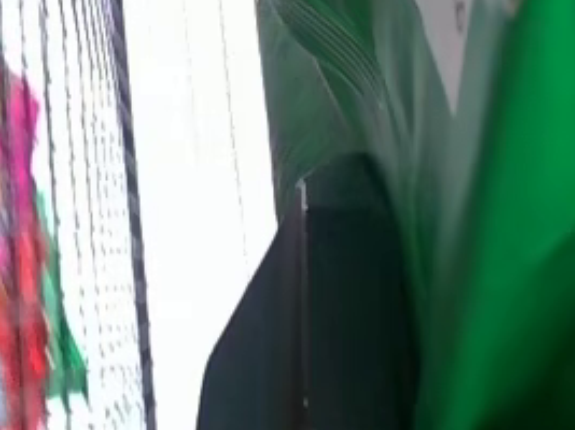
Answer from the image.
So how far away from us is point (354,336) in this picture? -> The distance from the camera to point (354,336) is 67 millimetres.
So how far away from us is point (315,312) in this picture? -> The distance from the camera to point (315,312) is 68 millimetres.
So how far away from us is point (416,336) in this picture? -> The distance from the camera to point (416,336) is 66 millimetres.
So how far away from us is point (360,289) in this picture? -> The distance from the camera to point (360,289) is 70 millimetres.
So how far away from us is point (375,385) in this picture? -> The distance from the camera to point (375,385) is 65 millimetres.
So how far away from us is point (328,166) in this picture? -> The distance from the camera to point (328,166) is 85 millimetres.
